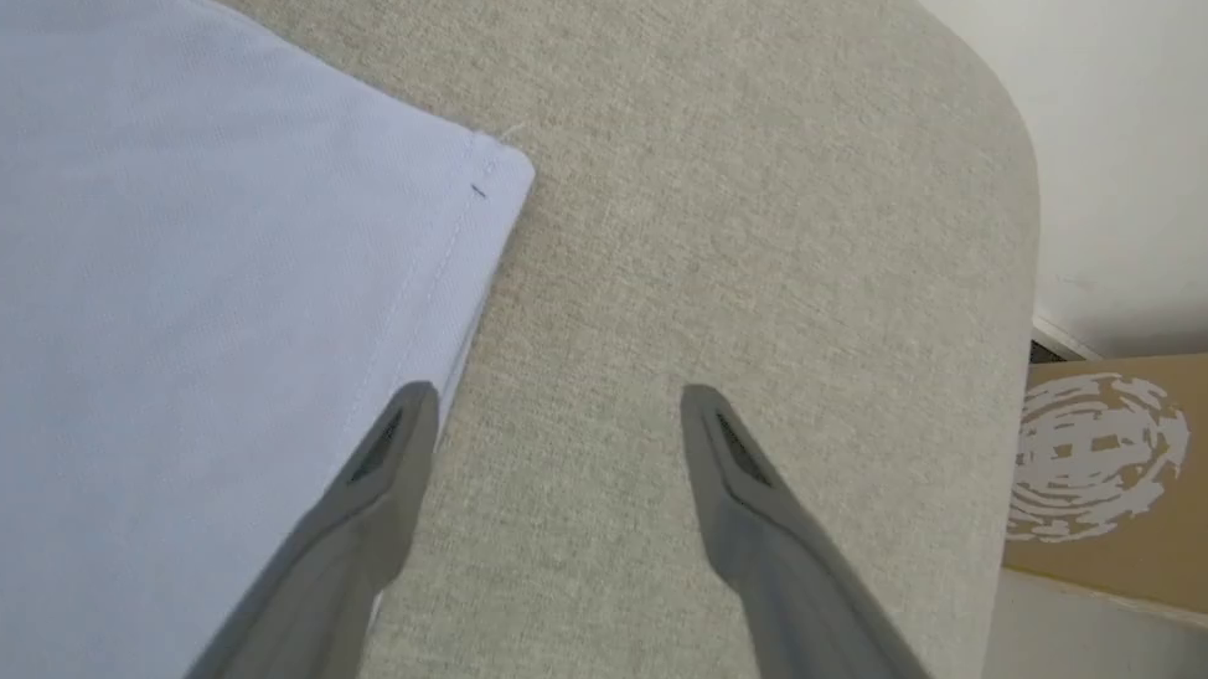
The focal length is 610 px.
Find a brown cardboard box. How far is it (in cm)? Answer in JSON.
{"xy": [1182, 512], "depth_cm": 52.8}
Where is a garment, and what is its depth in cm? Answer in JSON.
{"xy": [134, 241], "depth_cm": 13.5}
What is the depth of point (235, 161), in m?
0.145
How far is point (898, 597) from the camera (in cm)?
21.4
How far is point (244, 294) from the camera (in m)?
0.142
